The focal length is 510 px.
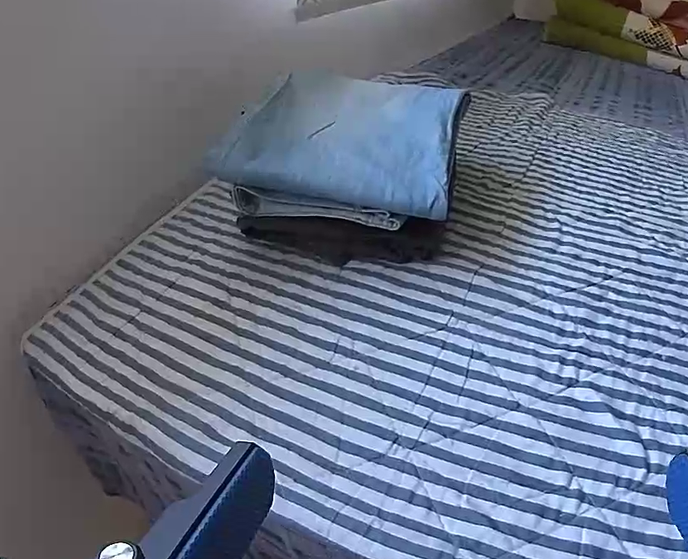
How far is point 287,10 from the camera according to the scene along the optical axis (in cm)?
83.1

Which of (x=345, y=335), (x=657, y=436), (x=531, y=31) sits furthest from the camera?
(x=531, y=31)

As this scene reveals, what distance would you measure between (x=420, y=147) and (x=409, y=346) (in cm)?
24.7

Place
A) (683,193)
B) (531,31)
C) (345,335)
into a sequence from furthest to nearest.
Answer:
(531,31)
(683,193)
(345,335)

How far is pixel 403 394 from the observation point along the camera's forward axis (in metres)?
0.459

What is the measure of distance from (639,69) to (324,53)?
1.103 metres

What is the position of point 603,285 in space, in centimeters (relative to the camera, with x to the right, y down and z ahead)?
(30.4, 0.6, 54.5)

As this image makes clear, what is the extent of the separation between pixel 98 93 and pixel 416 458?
1.920 ft

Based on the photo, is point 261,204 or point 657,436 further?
point 261,204

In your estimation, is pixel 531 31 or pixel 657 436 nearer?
pixel 657 436

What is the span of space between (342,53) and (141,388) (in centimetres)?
82.3

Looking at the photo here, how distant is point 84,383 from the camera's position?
0.508 meters

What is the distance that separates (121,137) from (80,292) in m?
0.214

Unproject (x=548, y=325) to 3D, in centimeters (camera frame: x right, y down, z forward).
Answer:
(21.4, 4.9, 50.6)

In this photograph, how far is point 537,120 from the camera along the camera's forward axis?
0.951 meters

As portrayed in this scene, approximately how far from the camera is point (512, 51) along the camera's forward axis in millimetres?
1441

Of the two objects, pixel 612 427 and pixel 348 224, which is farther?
pixel 348 224

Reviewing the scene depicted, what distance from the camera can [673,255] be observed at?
0.571 metres

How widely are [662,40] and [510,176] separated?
1.134 metres

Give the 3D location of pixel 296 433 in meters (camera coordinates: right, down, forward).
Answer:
(-0.046, 0.135, 0.440)

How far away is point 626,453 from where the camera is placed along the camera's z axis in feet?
1.218

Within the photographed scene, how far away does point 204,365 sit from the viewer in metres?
0.516

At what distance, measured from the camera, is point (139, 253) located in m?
0.690
